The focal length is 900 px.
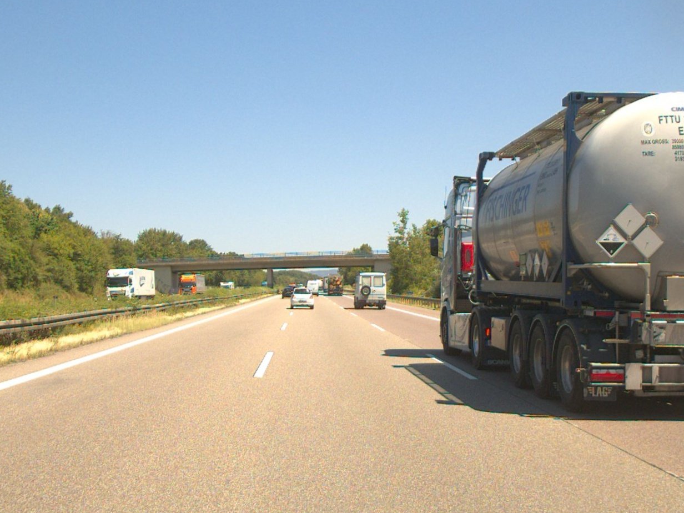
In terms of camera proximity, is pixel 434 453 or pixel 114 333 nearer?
pixel 434 453

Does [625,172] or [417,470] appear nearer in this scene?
[417,470]

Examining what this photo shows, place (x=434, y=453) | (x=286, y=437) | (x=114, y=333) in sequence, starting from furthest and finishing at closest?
1. (x=114, y=333)
2. (x=286, y=437)
3. (x=434, y=453)

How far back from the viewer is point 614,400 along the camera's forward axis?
9996 mm

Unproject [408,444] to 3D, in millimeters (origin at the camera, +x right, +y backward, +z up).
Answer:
(672, -8955, -1797)

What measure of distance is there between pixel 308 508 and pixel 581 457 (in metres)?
3.20

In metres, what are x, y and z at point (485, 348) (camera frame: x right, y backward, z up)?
(2.71, -16.99, -1.66)

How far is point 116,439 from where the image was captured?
9.08 metres

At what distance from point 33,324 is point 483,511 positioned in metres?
18.2

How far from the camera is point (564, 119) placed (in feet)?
43.5

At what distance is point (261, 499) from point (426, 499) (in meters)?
1.22

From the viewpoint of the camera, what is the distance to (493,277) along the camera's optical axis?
16.4 m

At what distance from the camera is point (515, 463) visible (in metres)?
7.98

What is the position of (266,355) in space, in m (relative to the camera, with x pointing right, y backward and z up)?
(-1.75, -20.65, -2.19)

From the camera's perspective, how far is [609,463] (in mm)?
8094

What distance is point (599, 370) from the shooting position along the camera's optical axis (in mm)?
10781

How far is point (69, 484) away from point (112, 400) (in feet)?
17.8

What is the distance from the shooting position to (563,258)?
39.3 feet

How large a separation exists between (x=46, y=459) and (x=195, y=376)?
25.5 feet

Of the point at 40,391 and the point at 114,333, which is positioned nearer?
the point at 40,391

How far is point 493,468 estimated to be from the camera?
308 inches

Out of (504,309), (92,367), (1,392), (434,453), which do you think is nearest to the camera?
(434,453)

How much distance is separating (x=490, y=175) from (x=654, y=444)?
7961 mm
